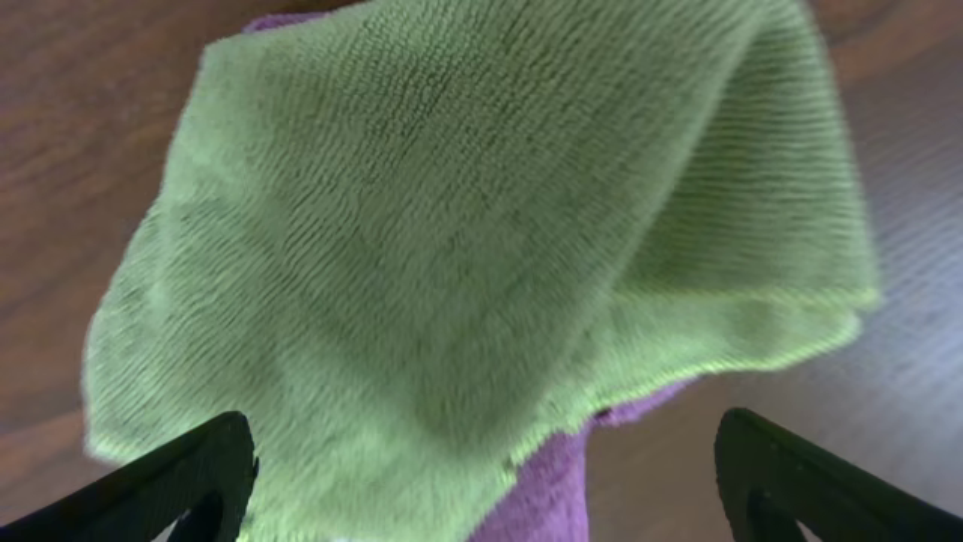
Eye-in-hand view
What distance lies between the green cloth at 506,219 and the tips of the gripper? 5 cm
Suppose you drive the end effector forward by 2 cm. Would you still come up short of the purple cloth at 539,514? yes
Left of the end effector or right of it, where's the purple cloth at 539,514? right
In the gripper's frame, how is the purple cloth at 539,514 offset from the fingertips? right: 2 cm, down: 6 cm and forward: 4 cm
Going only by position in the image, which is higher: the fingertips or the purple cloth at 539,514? the fingertips
